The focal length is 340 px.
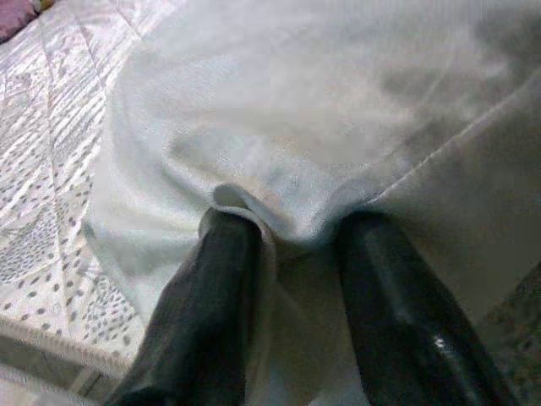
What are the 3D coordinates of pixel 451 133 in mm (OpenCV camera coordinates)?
(44, -16, 84)

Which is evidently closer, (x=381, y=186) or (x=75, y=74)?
(x=381, y=186)

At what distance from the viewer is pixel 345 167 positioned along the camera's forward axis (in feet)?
0.26

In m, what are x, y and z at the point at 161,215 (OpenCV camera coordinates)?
(-0.036, 0.005, 0.116)

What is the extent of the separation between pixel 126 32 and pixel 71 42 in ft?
0.52

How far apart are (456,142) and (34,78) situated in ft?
2.56

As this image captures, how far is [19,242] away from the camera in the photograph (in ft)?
1.16

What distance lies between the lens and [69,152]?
17.09 inches

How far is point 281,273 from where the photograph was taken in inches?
3.17

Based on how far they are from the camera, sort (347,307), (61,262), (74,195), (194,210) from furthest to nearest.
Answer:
(74,195)
(61,262)
(194,210)
(347,307)

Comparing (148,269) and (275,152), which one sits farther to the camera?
(148,269)

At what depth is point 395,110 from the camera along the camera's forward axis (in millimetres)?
90

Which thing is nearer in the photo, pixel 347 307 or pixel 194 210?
pixel 347 307

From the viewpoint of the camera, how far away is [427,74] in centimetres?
9.6

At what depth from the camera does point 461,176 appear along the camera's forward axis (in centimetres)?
8.4

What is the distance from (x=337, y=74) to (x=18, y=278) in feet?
1.16

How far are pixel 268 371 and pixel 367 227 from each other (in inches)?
1.62

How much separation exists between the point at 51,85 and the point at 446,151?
694mm

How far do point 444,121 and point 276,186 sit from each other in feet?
0.15

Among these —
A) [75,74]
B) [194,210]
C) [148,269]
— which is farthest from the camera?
[75,74]

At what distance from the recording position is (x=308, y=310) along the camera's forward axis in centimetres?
8.5

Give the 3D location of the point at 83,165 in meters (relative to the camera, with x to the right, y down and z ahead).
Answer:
(-0.220, -0.041, 0.406)

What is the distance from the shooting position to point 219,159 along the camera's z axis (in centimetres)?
9.3
